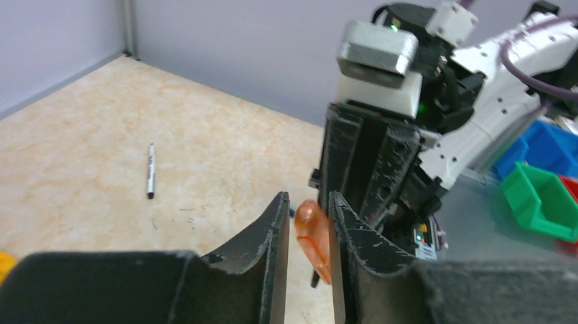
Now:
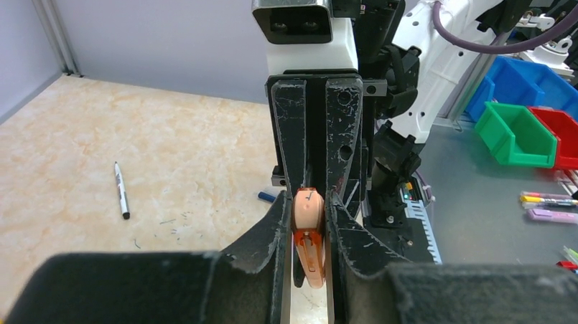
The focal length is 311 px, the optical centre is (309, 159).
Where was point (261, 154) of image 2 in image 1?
[287, 166]
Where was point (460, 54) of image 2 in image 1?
[503, 111]
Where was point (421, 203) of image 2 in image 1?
[432, 247]
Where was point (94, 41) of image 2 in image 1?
[157, 31]
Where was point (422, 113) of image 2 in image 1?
[454, 158]
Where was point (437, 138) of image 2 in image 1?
[461, 188]
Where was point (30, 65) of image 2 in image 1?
[98, 41]
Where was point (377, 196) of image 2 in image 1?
[391, 231]
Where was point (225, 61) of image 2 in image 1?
[271, 72]
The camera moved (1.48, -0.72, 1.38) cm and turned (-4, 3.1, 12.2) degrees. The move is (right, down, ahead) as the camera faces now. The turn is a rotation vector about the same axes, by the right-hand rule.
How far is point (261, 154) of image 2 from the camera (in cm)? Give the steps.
In image 1: (287, 166)
Lens distortion: small
With the camera's turn undone = (287, 166) rotated by (4, -3.1, -12.2) degrees = (270, 151)
Shift in x = 270 - 261 = 9 px, too small to triangulate
Depth by eye: about 65.1 cm
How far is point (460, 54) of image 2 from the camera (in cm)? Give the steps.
In image 1: (503, 111)
Lens distortion: small
With the camera's turn undone = (503, 111) rotated by (4, -3.1, -12.2) degrees = (467, 53)
Shift in x = 467 - 460 = 7 px, too small to triangulate
Depth by eye: about 45.4 cm
